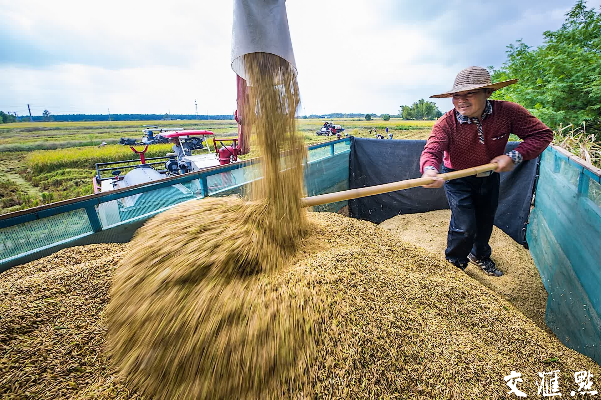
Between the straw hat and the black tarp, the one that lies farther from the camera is the black tarp.
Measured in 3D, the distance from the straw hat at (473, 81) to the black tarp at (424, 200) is one hundred sixty-four centimetres.
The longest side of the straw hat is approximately forty-six centimetres.
